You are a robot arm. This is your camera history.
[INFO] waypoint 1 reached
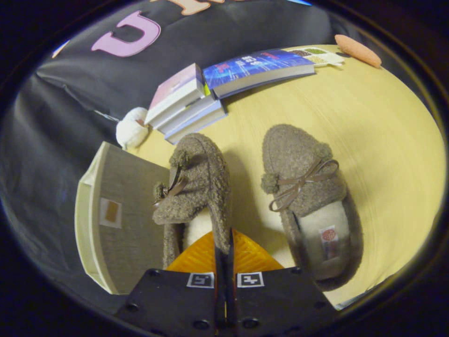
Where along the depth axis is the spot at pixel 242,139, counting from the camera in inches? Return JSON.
{"answer_in": 11.2}

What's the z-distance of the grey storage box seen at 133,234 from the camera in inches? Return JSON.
{"answer_in": 6.4}

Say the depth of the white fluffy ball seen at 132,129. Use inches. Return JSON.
{"answer_in": 17.5}

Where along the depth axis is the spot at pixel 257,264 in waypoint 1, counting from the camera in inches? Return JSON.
{"answer_in": 3.1}

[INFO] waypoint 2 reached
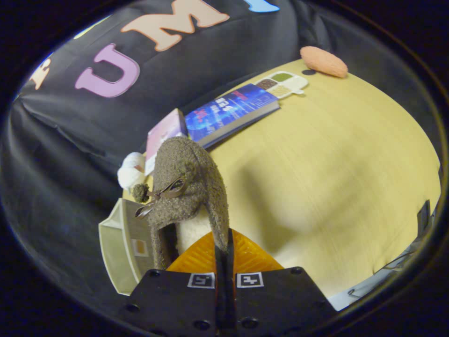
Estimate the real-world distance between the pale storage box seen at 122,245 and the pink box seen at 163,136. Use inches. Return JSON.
{"answer_in": 16.6}

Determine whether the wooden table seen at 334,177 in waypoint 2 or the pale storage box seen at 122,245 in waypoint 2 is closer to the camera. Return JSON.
{"answer": "wooden table"}

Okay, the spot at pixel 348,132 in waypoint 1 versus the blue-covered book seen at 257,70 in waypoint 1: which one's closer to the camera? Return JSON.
{"answer": "spot at pixel 348,132 in waypoint 1"}

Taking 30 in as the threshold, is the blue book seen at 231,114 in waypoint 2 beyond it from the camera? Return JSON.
{"answer": false}

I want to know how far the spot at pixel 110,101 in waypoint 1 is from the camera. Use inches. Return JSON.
{"answer_in": 24.3}

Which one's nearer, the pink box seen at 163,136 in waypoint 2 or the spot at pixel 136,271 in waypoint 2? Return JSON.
{"answer": "spot at pixel 136,271 in waypoint 2"}

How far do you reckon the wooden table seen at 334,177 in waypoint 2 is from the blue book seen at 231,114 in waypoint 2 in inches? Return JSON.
{"answer_in": 12.6}

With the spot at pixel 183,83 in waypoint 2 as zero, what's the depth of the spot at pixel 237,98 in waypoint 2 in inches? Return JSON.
{"answer_in": -6.8}

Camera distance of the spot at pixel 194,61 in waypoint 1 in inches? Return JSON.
{"answer_in": 21.5}

